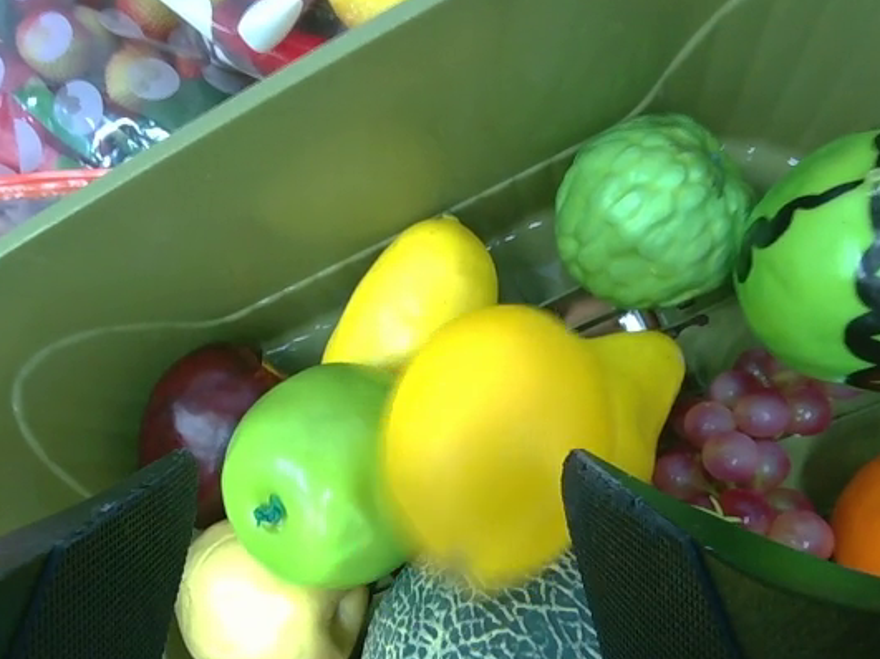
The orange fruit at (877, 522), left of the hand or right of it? Right, that's it.
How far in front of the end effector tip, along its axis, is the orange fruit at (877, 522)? The orange fruit at (877, 522): 1.8 centimeters.
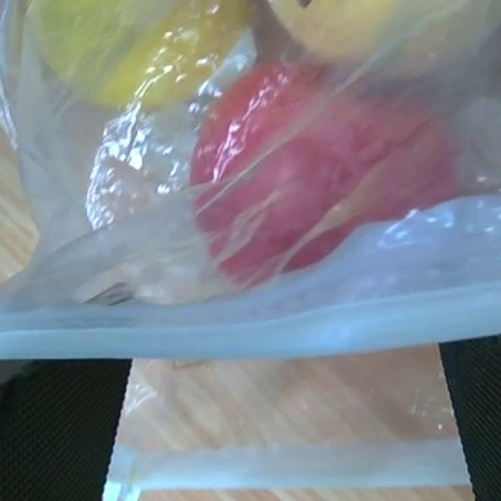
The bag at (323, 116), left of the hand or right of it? Right, that's it.
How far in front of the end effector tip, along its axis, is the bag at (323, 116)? The bag at (323, 116): 5.2 centimeters.
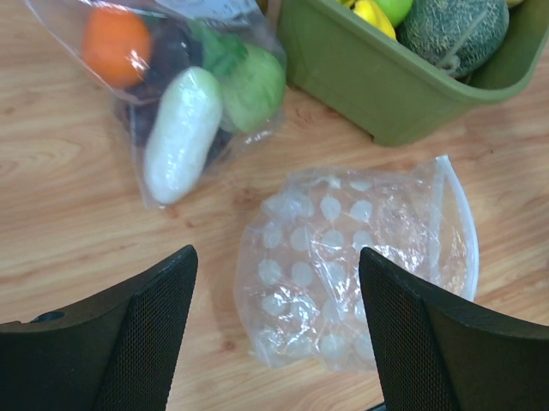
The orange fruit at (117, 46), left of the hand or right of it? Left, that's it.
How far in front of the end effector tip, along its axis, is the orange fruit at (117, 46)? The orange fruit at (117, 46): 22.1 centimeters.
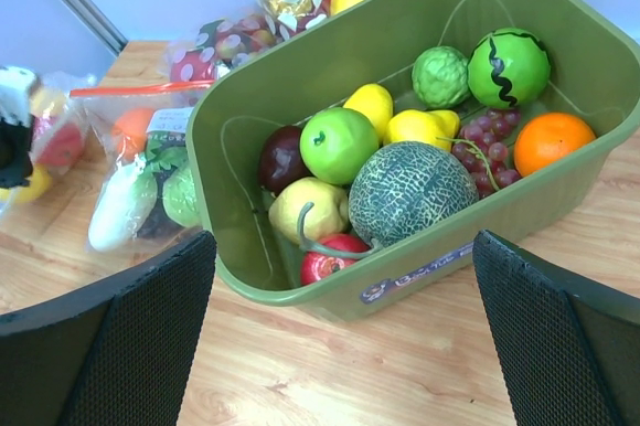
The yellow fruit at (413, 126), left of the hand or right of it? Right, that's it.
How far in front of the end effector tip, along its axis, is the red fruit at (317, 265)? The red fruit at (317, 265): 12.0 centimeters.
